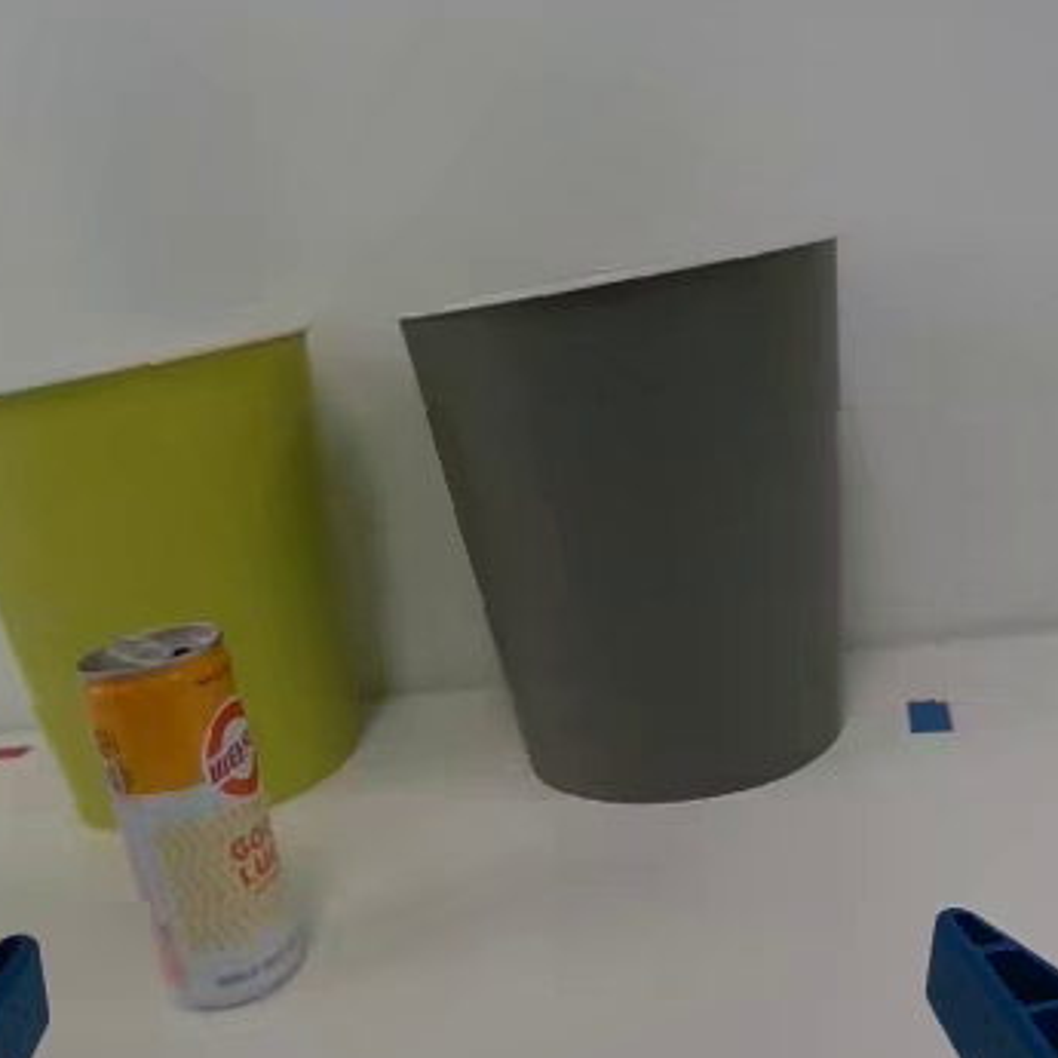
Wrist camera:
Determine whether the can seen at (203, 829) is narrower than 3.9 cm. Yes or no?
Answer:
No.
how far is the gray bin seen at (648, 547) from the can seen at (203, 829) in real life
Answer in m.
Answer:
0.208 m.
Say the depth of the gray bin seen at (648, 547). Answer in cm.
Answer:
49.5 cm.
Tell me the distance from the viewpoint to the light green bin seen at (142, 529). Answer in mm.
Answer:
551 mm.
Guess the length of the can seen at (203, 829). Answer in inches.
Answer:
5.5 in.
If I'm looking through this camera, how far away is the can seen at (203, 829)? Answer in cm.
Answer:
41.8 cm.
